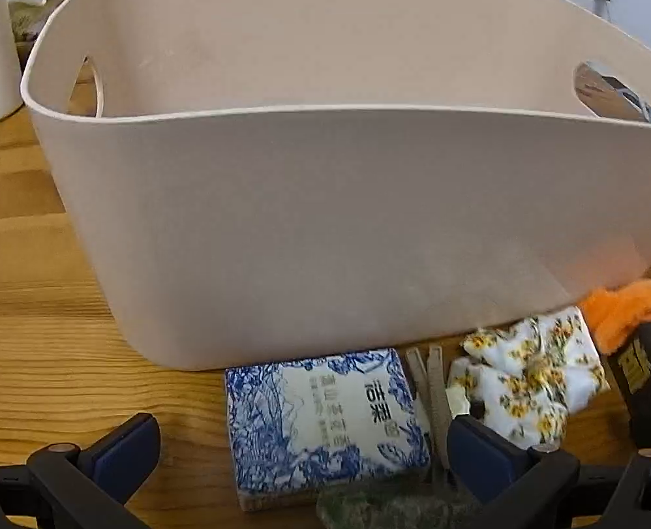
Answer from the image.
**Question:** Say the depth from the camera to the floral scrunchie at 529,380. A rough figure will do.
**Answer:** Looks like 18 cm.

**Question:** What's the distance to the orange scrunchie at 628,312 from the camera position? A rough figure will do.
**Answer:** The camera is 20 cm from the orange scrunchie at 628,312.

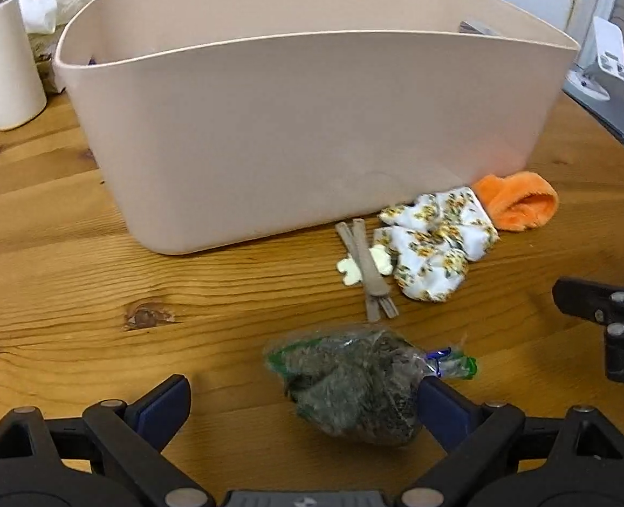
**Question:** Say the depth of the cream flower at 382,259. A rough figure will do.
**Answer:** Looks like 20 cm.

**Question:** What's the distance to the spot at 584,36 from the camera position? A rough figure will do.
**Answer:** The camera is 67 cm from the spot at 584,36.

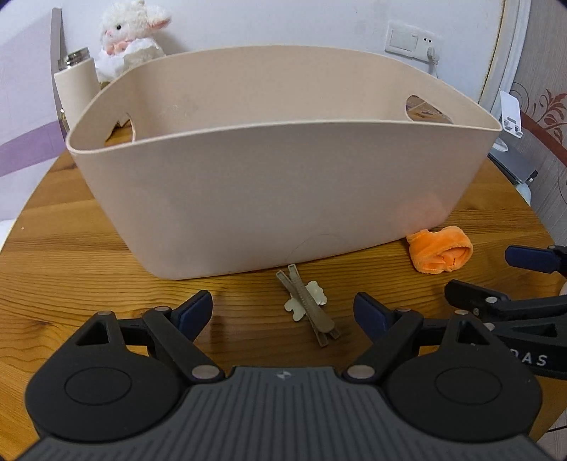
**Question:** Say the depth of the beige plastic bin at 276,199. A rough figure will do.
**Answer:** Looks like 13 cm.

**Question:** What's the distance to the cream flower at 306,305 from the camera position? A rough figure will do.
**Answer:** The camera is 17 cm from the cream flower at 306,305.

